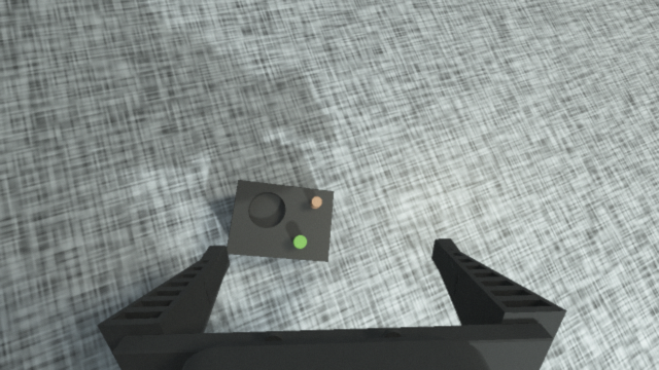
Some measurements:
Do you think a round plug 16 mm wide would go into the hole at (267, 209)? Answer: yes
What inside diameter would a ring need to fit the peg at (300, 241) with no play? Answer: 8 mm
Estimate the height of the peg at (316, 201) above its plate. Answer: 10 mm
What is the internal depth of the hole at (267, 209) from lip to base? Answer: 7 mm
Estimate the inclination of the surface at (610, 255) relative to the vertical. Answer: 90 deg
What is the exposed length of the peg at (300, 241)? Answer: 9 mm
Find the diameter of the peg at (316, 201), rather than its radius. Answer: 6 mm
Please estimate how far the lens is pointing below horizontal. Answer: 74 deg
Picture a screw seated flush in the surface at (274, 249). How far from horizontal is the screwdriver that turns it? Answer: 90 deg
